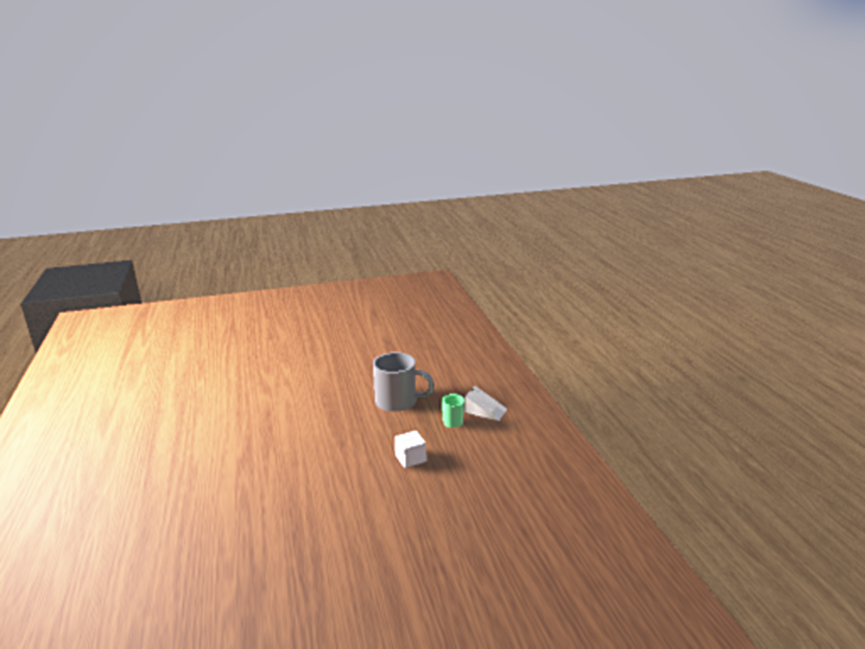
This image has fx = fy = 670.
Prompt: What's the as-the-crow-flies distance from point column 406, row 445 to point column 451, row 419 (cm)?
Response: Approximately 13 cm.

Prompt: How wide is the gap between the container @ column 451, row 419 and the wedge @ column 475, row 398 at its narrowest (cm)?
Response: Approximately 2 cm.

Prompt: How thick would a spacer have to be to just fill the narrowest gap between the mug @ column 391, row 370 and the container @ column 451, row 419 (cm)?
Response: Approximately 4 cm.

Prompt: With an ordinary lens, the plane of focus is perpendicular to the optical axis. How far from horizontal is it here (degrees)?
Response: Approximately 64°.

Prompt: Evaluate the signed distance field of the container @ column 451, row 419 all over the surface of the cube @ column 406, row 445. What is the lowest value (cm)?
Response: Approximately 8 cm.

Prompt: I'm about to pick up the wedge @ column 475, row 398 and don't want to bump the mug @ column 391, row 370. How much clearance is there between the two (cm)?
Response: Approximately 6 cm.

